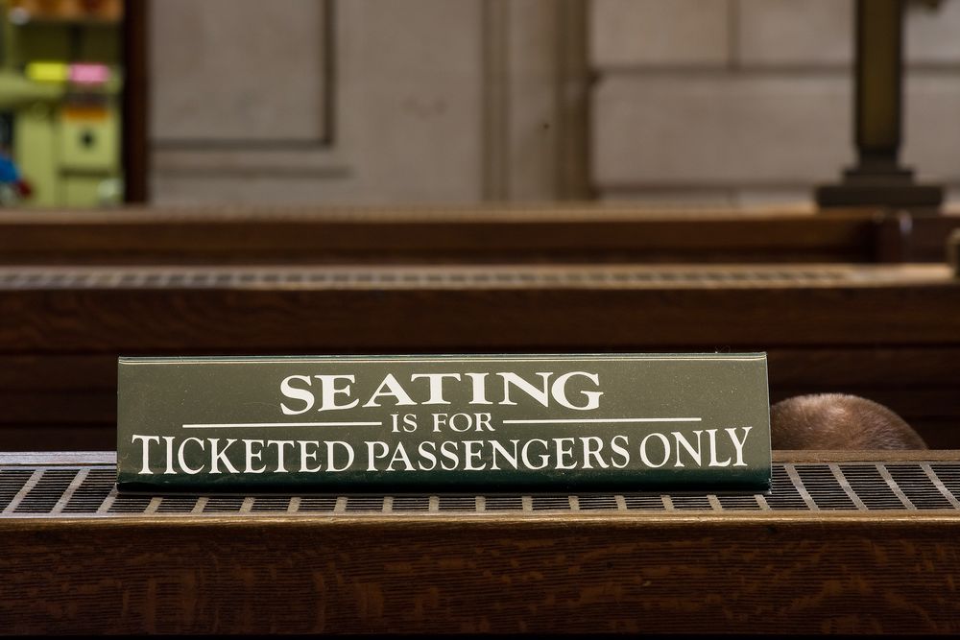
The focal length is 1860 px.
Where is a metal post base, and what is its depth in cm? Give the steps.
Position in the image: (879, 190)
Endpoints: (817, 190), (943, 191)
Apparent span = √((943 − 817)² + (191 − 190)²) = 126 px
Actual span ≈ 23.3 cm
Depth = focal length × actual span / apparent span = 1860 × 23.3 / 126 = 344.0 cm
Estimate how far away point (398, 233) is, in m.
3.071
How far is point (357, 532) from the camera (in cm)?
114.1
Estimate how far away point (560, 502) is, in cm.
118.0
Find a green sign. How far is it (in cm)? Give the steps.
Position in the image: (444, 421)
Endpoints: (117, 426), (765, 421)
Apparent span = √((765 − 117)² + (426 − 421)²) = 648 px
Actual span ≈ 40.5 cm
Depth = focal length × actual span / apparent span = 1860 × 40.5 / 648 = 116.2 cm
